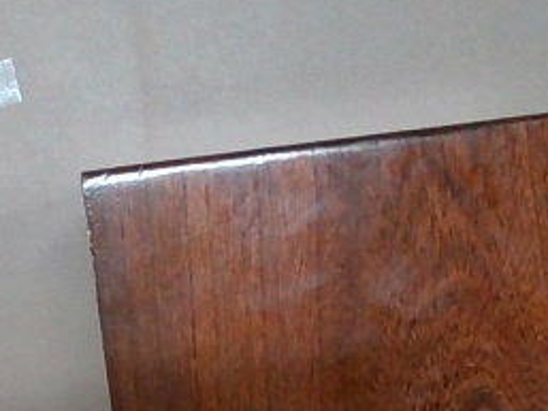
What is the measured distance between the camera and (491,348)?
0.361m

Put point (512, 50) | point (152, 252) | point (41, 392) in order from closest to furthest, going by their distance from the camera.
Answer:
point (152, 252) → point (41, 392) → point (512, 50)

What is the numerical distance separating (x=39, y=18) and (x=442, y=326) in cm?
32.8

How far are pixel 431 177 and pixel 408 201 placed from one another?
13mm

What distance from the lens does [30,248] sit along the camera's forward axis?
0.528 metres

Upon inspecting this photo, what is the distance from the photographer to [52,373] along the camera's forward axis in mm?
529

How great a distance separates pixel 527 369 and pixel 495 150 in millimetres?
92

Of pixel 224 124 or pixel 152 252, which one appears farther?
pixel 224 124

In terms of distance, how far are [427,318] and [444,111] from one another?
0.249m

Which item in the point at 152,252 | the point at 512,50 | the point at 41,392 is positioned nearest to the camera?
the point at 152,252

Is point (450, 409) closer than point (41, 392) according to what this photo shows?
Yes

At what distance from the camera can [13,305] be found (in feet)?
1.723

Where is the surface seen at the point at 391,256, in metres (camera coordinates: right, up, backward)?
(0.047, -0.022, -0.354)

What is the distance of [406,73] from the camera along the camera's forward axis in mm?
572

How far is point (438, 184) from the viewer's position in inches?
14.05

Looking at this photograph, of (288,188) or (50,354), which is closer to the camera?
(288,188)

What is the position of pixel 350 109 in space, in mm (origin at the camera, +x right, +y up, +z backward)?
(47, 61, -566)

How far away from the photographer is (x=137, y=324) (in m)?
0.336

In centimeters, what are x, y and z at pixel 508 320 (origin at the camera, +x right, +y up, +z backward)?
(9.6, -4.9, -36.2)

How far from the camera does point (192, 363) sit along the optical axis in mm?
340

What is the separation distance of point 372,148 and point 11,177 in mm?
272

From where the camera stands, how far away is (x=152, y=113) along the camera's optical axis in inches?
21.37

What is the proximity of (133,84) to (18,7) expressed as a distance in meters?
0.089
